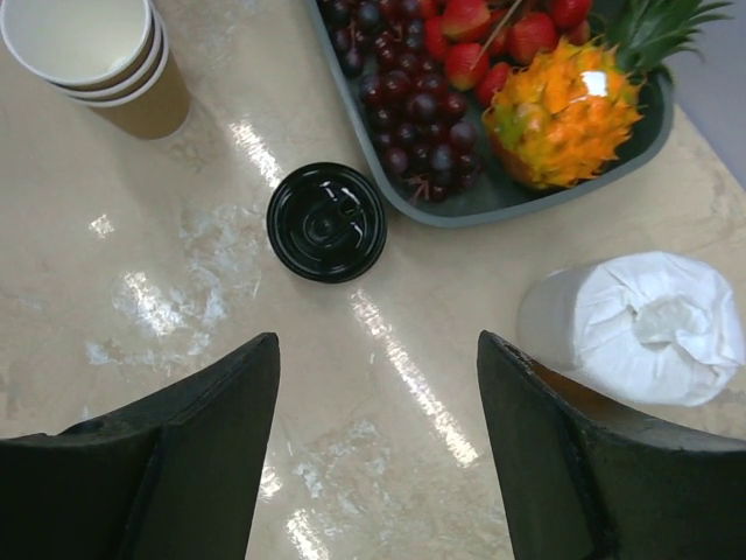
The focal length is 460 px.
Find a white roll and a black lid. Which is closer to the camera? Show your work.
White roll: at (641, 327), depth ≈ 29.1 cm
Black lid: at (324, 215), depth ≈ 36.2 cm
Depths: 29.1 < 36.2
Closer to the camera: white roll
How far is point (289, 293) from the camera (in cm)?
39.0
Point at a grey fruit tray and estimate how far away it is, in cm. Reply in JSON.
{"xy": [498, 198], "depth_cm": 40.6}
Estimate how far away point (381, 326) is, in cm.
39.2
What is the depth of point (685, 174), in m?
0.43
